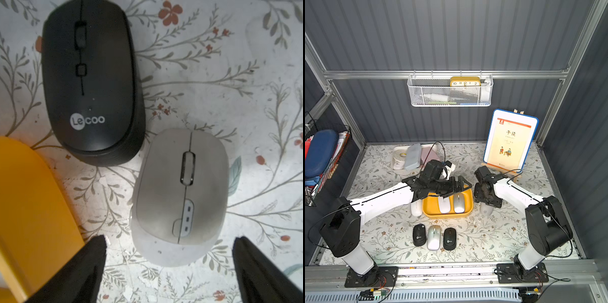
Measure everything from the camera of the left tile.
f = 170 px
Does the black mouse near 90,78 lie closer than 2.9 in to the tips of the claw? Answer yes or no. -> no
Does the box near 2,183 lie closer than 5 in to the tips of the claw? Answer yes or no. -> yes
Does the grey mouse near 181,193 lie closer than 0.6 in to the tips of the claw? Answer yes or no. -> no
